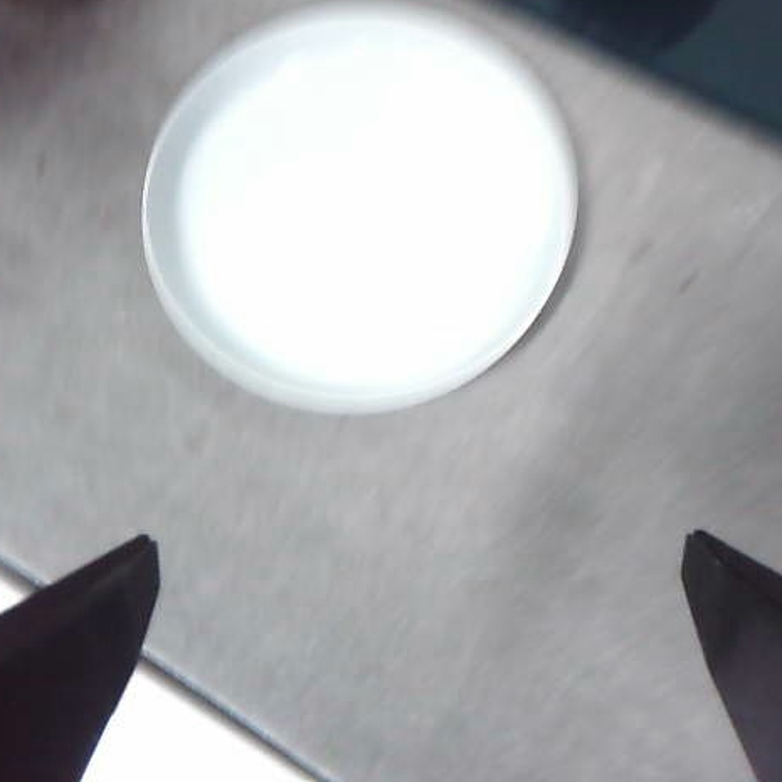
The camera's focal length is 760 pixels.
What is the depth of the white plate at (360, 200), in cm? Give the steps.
True size ≈ 18.6 cm
Opposite edges: (143, 207), (575, 207)
Size in pixels = 575 - 143 = 432 px
Depth = focal length × true size / size in pixels = 760 × 18.6 / 432 = 32.7 cm
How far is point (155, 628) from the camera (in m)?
0.310
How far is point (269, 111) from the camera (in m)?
0.352
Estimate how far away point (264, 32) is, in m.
0.344
